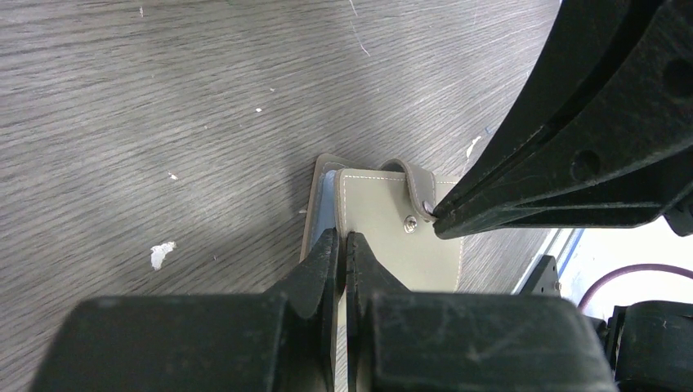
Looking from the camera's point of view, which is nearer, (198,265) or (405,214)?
(198,265)

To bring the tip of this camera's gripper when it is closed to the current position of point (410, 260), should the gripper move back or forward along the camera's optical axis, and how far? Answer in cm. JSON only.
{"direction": "forward", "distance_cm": 2.7}

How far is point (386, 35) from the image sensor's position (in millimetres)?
203

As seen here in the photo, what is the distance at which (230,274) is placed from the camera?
0.139m

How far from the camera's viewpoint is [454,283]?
0.205m

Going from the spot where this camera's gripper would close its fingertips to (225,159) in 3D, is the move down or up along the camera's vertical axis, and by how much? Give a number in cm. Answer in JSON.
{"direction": "up", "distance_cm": 3.3}

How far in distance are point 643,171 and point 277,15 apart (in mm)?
151

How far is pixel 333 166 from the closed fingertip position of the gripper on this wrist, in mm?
43

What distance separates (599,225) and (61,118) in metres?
0.189

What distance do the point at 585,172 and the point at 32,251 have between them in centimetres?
15.5

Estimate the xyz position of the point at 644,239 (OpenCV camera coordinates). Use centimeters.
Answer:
(43.7, 6.1, 51.1)

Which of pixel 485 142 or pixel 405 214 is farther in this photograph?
pixel 485 142

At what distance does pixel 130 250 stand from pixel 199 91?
0.061 metres

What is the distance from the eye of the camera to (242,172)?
14.2cm

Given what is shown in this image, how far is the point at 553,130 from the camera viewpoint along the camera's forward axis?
0.344ft

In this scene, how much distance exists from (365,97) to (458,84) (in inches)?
4.10

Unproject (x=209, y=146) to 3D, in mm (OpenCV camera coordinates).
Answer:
(-52, -20, 133)

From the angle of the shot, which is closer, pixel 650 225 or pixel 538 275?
pixel 538 275

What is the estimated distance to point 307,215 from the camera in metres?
0.163

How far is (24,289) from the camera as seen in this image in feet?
0.320

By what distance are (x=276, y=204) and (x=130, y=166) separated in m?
0.058

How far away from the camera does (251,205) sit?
145 millimetres

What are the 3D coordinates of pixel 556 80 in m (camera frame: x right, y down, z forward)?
(0.058, -0.033, 0.097)

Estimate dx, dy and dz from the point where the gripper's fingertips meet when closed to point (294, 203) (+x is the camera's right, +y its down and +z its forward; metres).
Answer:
(-0.021, -0.015, 0.011)

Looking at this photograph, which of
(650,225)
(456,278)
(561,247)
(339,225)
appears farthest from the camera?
(650,225)

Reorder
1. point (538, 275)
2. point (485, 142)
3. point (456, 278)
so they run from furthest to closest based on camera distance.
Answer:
point (538, 275) > point (485, 142) > point (456, 278)

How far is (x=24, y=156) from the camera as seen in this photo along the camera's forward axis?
0.319 feet
